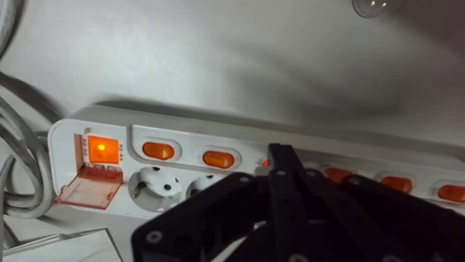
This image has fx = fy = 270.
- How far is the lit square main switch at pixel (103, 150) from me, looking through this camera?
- Approx. 18.7 cm
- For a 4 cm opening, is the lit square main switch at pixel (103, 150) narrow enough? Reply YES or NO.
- YES
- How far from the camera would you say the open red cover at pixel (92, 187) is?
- Approx. 18.2 cm
